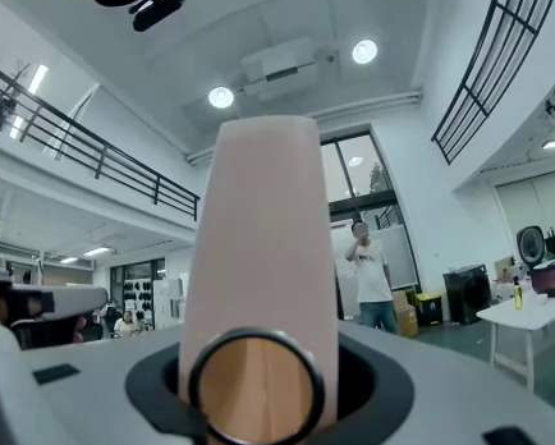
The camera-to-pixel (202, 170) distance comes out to 17 feet.
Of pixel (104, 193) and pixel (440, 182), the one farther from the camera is pixel (440, 182).
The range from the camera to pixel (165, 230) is 11 feet.
